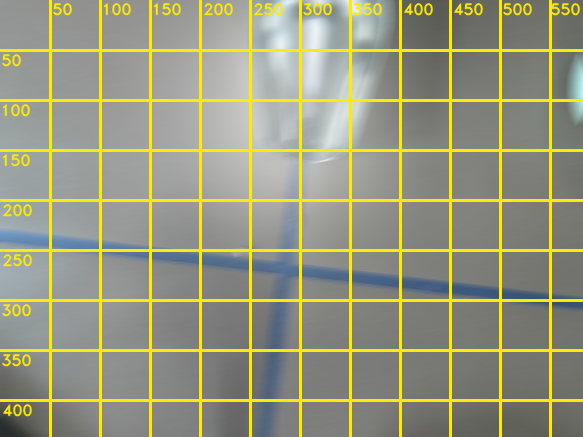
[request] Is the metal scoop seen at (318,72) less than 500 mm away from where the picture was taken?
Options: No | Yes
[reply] Yes
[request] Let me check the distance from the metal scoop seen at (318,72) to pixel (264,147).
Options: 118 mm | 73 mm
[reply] 73 mm
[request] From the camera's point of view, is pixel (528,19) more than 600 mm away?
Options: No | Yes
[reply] No
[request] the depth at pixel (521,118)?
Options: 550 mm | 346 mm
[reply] 346 mm
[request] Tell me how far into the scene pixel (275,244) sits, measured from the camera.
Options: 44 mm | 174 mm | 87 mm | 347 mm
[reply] 347 mm
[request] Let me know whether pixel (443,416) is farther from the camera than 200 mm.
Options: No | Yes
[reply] Yes
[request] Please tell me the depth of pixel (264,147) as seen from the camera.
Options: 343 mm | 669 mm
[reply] 343 mm
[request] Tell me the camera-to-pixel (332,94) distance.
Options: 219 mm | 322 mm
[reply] 322 mm
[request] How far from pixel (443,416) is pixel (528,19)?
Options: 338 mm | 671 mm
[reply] 338 mm
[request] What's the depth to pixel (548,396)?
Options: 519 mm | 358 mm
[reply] 358 mm
